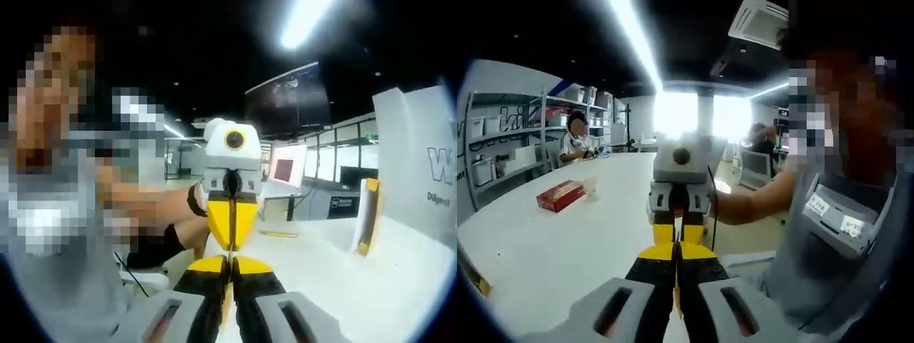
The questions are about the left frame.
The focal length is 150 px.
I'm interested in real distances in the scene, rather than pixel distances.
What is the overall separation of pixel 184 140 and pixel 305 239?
4.336 m

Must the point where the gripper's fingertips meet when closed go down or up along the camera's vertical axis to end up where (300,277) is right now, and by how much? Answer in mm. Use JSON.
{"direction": "down", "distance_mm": 165}

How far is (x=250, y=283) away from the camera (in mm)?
69

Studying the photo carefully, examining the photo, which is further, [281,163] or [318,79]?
[281,163]

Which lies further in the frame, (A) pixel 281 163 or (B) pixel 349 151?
(B) pixel 349 151

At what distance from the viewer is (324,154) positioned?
378.6 cm

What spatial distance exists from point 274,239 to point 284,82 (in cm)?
75.8

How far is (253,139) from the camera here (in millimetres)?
192

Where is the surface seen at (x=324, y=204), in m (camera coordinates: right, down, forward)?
(1.419, 0.302, 1.926)

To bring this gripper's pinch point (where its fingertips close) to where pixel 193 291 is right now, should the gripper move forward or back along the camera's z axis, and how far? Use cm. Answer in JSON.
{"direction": "back", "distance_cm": 7.0}

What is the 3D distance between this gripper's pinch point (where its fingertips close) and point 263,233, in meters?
0.433

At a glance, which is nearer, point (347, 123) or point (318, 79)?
point (318, 79)

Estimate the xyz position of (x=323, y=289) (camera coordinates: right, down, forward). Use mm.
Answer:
(202, 229, 221)

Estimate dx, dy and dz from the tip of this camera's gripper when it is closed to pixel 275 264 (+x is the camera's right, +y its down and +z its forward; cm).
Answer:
(10.6, 15.5, 21.6)

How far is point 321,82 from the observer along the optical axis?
0.462 meters

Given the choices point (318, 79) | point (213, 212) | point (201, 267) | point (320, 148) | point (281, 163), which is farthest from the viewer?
point (320, 148)

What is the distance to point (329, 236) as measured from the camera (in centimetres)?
47.4

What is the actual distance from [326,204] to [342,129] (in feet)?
8.580

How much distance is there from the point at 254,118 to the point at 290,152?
31.7 cm

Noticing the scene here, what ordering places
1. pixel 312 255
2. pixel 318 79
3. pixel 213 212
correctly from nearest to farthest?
pixel 213 212
pixel 312 255
pixel 318 79

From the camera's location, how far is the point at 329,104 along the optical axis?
470mm

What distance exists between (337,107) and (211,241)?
3.726 meters

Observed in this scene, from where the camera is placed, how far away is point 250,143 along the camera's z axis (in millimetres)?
193

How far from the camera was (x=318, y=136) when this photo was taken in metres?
4.016

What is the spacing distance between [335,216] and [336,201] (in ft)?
0.820

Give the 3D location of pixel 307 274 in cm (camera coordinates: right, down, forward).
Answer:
(18.8, 22.1, 28.5)

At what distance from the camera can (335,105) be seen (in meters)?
2.425
